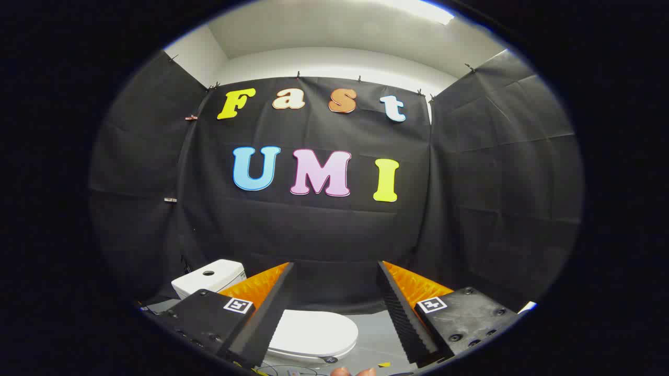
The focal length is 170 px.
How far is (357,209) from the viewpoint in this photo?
102.0cm

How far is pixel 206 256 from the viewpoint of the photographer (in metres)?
0.879

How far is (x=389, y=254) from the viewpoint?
1.047 metres

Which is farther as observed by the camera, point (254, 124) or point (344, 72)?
point (344, 72)

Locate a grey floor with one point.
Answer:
(373, 334)

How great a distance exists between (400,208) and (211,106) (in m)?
1.740

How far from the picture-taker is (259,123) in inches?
38.46

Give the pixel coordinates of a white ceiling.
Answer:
(334, 31)

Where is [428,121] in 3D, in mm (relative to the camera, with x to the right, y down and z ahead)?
(719, -676, 1116)

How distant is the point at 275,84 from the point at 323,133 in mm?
679

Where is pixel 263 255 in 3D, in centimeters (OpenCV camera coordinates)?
(-46.9, 42.7, 92.4)

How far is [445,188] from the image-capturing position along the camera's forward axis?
950 mm

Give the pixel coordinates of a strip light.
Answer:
(418,8)

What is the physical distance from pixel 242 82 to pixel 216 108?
347mm

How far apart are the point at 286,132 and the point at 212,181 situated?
0.617m

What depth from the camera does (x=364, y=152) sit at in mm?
1054

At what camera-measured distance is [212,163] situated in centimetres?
91.1

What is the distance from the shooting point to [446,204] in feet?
3.047
